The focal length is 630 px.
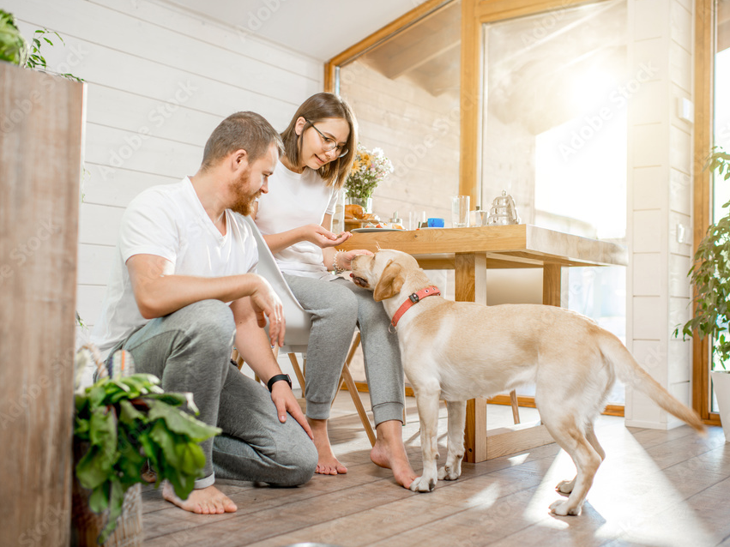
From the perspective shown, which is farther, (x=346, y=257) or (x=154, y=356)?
(x=346, y=257)

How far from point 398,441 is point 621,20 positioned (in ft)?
9.81

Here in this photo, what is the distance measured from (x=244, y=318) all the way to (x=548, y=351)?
0.94 meters

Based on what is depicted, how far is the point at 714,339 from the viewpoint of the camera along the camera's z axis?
10.3 feet

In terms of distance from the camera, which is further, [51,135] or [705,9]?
[705,9]

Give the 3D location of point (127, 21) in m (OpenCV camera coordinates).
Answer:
(-1.43, -1.51, 3.82)

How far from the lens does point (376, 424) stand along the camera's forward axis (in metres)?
2.15

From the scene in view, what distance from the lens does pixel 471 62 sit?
168 inches

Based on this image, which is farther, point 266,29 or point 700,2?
point 266,29

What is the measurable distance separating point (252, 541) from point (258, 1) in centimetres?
374

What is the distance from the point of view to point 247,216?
2062 mm

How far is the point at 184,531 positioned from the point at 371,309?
0.99 metres

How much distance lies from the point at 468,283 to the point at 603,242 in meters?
0.72

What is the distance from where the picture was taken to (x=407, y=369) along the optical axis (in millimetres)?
2039

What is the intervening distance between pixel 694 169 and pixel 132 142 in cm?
328

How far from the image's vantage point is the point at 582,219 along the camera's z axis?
3956 millimetres

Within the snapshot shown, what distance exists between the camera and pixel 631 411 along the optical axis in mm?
3394

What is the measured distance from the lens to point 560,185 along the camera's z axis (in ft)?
13.3

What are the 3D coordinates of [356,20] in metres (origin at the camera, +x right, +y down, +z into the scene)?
(-0.06, -1.88, 4.69)

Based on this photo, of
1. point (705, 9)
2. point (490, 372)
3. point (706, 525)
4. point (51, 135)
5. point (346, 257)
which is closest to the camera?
point (51, 135)

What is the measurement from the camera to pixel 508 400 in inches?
163

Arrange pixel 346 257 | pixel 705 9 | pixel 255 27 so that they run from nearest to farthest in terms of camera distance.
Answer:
pixel 346 257
pixel 705 9
pixel 255 27

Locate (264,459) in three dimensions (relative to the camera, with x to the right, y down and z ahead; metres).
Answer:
(-0.30, 0.55, 1.88)
